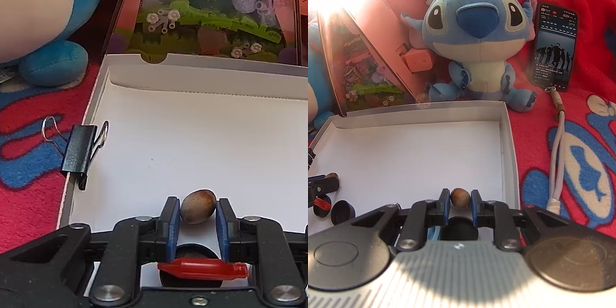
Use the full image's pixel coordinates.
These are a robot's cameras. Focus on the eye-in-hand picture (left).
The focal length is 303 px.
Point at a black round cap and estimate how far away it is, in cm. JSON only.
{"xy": [189, 252], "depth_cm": 15.4}
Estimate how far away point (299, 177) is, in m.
0.207
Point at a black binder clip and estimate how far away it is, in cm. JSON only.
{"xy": [78, 157], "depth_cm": 15.4}
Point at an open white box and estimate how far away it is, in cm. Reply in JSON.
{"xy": [282, 104], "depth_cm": 25.3}
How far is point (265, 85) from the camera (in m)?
0.249
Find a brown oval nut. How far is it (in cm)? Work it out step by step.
Location: (198, 212)
Endpoints: (198, 190), (198, 223)
Span in the image = 223 − 190 = 33 px
Physical span ≈ 1.9 cm
Distance = focal length × physical span / span in the image = 303 × 1.9 / 33 = 17.4 cm
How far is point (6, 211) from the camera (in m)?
0.158
